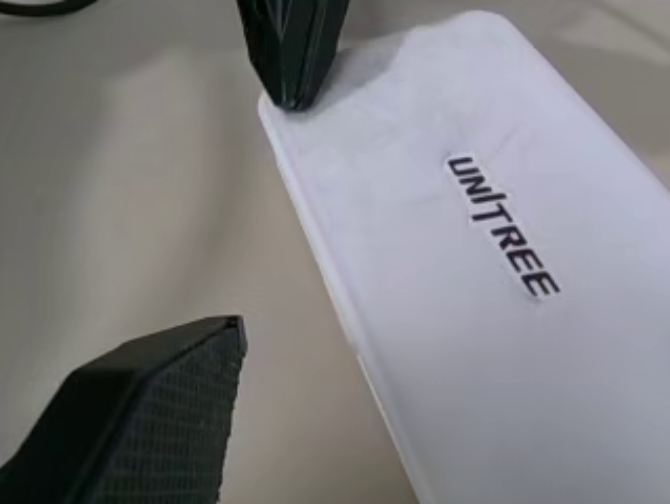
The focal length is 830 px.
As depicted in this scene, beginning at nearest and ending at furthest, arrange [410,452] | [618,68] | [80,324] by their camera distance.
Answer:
1. [410,452]
2. [80,324]
3. [618,68]

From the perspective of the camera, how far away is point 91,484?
0.06 meters

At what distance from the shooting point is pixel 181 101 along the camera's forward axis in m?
0.31

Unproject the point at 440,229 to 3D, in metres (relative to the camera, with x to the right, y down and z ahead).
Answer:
(0.029, -0.006, 0.226)

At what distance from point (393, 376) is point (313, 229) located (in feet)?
0.20

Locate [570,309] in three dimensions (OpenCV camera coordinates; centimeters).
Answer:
(5.8, 1.4, 19.8)

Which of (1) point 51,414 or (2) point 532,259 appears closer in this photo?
(1) point 51,414

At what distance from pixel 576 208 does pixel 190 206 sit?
12.0cm

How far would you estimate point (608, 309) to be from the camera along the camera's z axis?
7.72 inches

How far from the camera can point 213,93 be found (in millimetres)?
306

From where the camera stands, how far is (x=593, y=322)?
0.20 m

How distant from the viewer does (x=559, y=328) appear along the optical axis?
19.5cm

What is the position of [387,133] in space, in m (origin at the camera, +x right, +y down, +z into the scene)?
(0.017, -0.038, 0.266)

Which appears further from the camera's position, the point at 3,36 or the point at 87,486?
the point at 3,36

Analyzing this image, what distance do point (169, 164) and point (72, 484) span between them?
227 millimetres

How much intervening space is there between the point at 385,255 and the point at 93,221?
0.332ft

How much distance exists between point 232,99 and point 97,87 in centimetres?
5.7

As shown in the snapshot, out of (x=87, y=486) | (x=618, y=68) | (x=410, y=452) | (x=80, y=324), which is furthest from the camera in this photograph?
(x=618, y=68)

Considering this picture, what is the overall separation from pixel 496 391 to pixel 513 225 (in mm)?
53

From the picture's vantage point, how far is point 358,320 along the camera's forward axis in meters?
0.21

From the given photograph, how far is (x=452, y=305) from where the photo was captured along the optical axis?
0.675 feet

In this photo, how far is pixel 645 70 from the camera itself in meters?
0.31

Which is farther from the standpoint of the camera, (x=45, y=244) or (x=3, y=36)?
(x=3, y=36)
